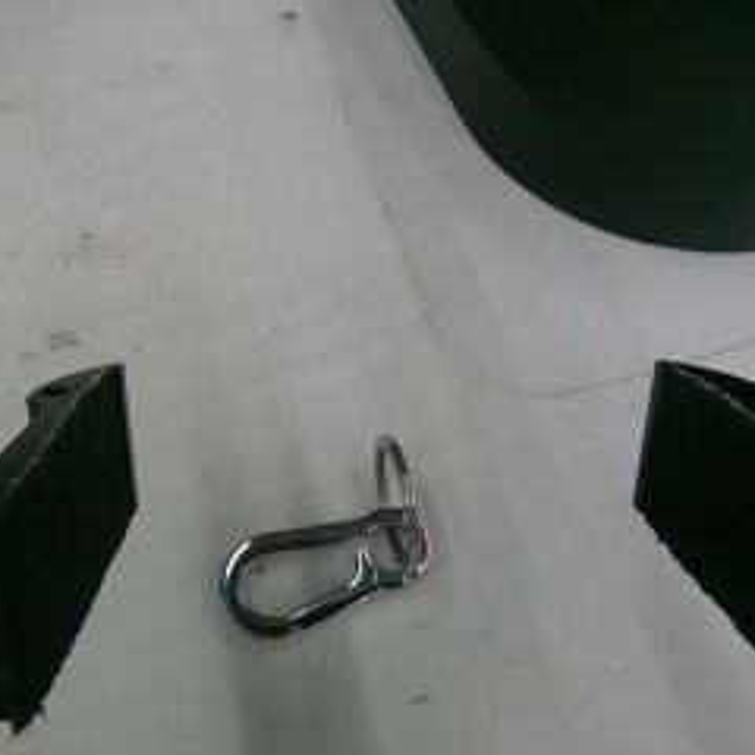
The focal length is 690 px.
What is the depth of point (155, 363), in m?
0.184
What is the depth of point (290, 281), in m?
0.195
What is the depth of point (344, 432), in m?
0.174
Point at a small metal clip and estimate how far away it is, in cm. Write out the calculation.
Position in the image: (394, 520)
Endpoints: (244, 627), (413, 496)
Apparent span = sqrt((413 - 244)**2 + (627 - 496)**2) = 214 px
Actual span ~ 4.9 cm
Depth = focal length * actual span / apparent span = 690 * 4.9 / 214 = 15.8 cm
